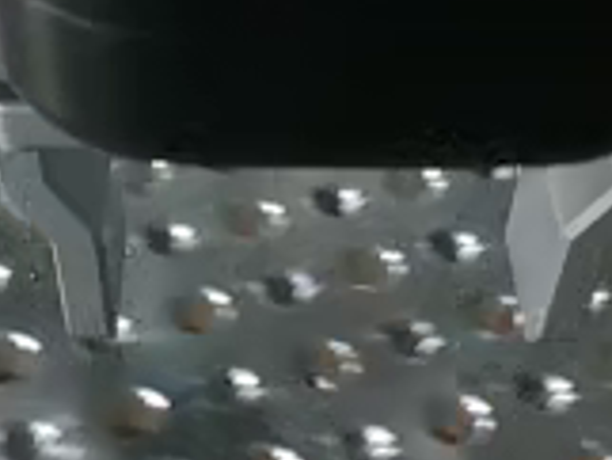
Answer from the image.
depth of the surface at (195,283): 17.2 cm.
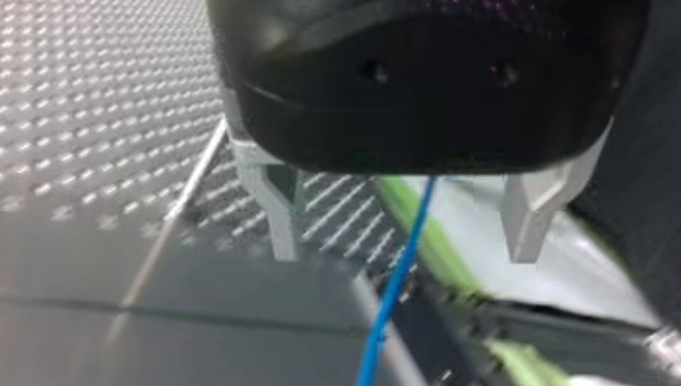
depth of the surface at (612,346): 51.9 cm.
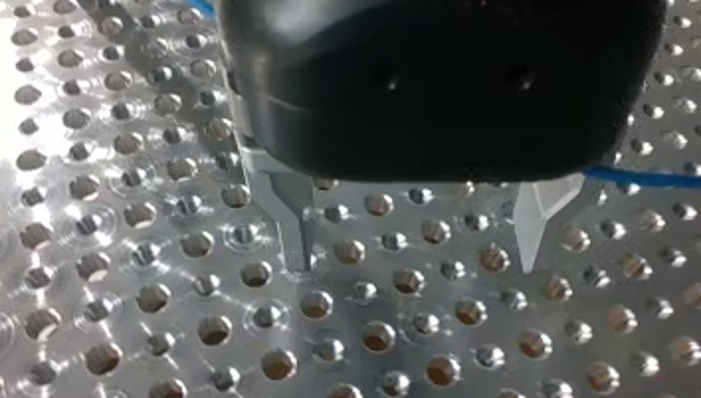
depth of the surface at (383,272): 17.9 cm.
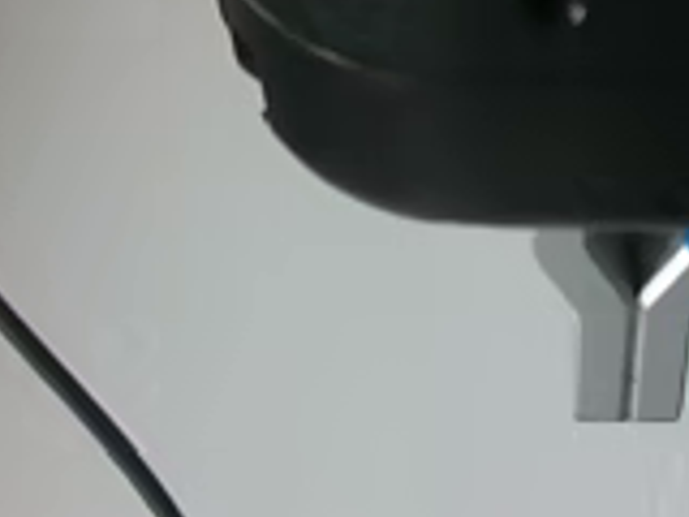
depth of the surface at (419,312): 35.5 cm.
